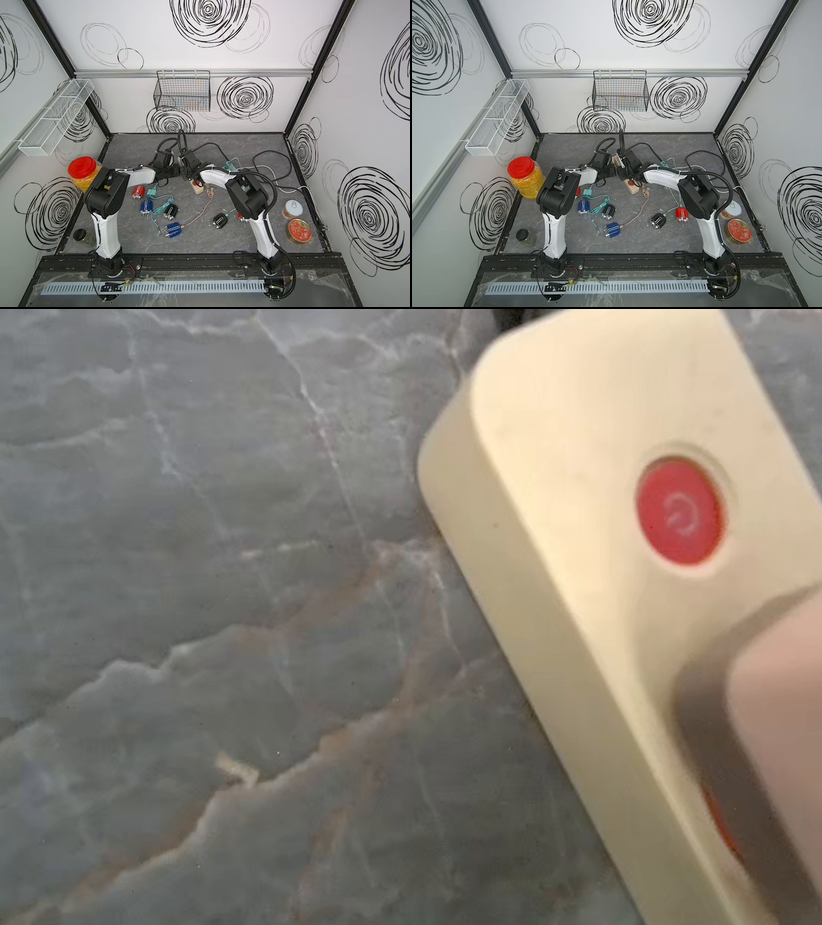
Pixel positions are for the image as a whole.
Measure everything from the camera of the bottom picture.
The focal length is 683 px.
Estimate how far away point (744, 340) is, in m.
0.14
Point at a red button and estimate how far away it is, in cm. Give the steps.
Pixel: (682, 510)
Edge pixels: (658, 459), (700, 564)
Apparent size = √((700 - 658)² + (564 - 459)²) = 113 px
Real size ≈ 1.5 cm
Depth = focal length · real size / apparent size = 683 · 1.5 / 113 = 9.1 cm
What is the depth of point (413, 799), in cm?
10.5
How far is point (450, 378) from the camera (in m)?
0.12
